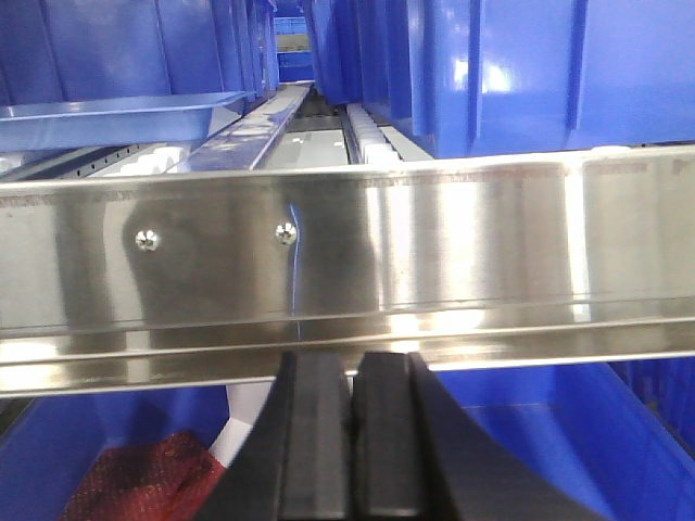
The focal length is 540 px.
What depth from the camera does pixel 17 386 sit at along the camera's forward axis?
254 mm

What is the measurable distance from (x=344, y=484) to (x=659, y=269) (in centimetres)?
21.9

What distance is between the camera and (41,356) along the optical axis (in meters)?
0.248

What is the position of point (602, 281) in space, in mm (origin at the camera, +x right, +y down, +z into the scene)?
(115, 18, 242)

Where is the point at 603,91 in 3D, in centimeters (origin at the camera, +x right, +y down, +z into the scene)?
(14.5, -8.5, 30.5)

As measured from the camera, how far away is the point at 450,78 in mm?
300

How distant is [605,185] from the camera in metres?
0.230

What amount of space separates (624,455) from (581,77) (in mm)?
590

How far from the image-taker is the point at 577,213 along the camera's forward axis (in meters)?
0.233

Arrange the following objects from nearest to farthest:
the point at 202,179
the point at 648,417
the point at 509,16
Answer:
the point at 202,179 < the point at 509,16 < the point at 648,417

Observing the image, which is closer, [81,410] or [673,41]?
[673,41]

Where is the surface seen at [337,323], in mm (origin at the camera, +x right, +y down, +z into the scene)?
(-4, 37, 243)

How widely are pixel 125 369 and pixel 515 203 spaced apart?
19.1cm

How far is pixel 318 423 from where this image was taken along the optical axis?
3.49 inches

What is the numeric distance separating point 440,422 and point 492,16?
0.259 metres

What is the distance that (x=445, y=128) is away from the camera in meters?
0.304

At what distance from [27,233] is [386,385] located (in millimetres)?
189

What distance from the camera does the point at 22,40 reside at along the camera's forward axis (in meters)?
0.647

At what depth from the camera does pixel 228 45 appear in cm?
66.9

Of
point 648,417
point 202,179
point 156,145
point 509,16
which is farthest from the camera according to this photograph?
point 648,417

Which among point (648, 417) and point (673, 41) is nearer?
point (673, 41)

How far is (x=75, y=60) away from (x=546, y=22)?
582 mm

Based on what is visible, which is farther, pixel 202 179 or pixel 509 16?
pixel 509 16
